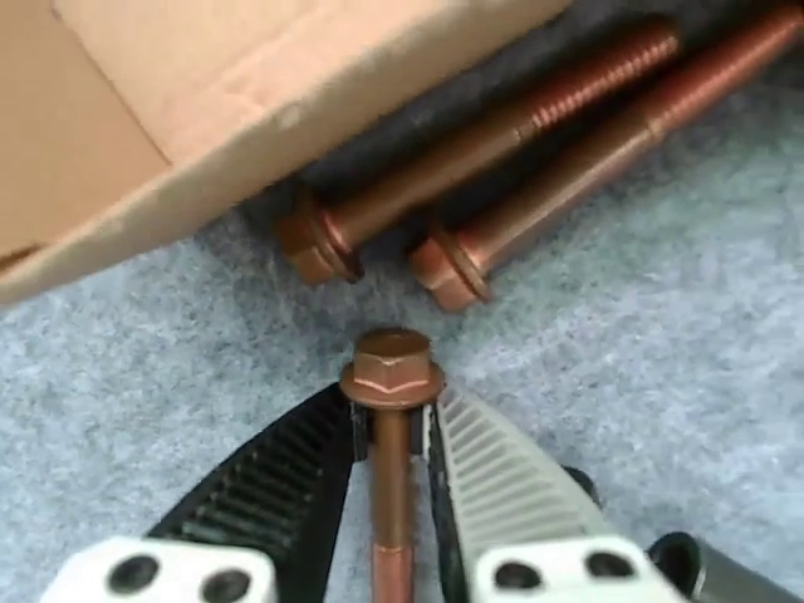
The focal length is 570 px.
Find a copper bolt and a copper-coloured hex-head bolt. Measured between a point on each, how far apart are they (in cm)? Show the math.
Copper bolt: at (319, 238), depth ~ 9.9 cm
Copper-coloured hex-head bolt: at (454, 260), depth ~ 10.1 cm
Offset across the image ~ 2.4 cm
Depth offset = 10.1 - 9.9 = 0.2 cm
Distance = sqrt(offset across the image**2 + depth offset**2) = sqrt(2.4**2 + 0.2**2) = 2.4 cm
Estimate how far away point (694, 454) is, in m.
0.124
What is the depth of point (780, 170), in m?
0.106
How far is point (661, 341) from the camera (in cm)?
11.8
